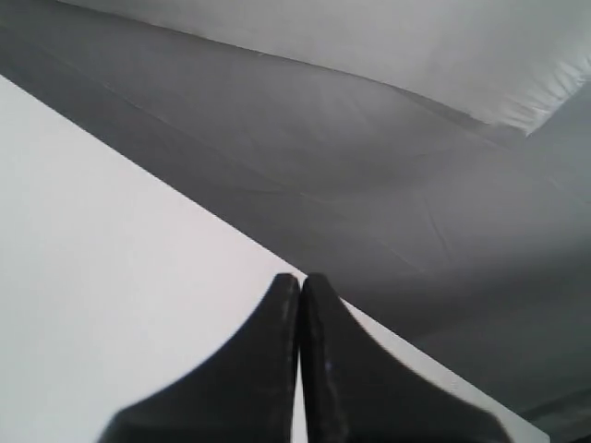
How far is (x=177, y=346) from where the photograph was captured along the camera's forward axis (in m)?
0.41

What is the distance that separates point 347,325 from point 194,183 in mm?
752

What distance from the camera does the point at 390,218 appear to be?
73.7 centimetres

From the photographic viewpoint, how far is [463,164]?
2.092ft

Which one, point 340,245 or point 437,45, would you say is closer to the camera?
point 437,45

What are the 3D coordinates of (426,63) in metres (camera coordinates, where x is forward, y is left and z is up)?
(0.562, -0.161, 0.172)

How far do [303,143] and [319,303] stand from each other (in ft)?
2.02

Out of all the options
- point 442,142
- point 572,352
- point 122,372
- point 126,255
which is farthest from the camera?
point 572,352

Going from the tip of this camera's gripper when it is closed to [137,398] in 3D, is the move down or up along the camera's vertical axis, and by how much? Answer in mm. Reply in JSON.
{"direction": "down", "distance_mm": 122}

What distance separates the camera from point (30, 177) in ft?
1.42

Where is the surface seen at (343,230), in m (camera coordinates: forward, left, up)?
(0.785, -0.083, -0.047)

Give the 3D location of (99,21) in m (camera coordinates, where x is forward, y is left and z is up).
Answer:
(0.672, 0.287, 0.265)

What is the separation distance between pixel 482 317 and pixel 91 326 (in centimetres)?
64.5

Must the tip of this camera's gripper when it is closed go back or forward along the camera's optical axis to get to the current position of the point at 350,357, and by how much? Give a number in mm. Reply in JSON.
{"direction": "back", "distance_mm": 45}

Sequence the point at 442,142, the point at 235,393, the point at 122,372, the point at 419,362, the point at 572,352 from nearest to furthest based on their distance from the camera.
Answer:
the point at 235,393 < the point at 122,372 < the point at 419,362 < the point at 442,142 < the point at 572,352

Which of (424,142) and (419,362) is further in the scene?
(424,142)

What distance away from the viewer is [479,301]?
30.37 inches

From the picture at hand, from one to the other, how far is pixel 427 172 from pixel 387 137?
7.9 centimetres

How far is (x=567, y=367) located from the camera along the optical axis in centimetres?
79.1

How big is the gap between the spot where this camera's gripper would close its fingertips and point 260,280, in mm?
379

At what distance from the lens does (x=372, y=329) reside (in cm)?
53.0

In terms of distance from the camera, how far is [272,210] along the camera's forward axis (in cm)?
80.6

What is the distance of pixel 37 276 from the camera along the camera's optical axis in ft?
1.26

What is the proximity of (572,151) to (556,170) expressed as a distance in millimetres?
31

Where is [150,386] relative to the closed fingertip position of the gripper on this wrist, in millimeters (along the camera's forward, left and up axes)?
(256, 120, -117)

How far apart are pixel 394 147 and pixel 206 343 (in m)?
0.39

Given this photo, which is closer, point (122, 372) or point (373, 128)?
point (122, 372)
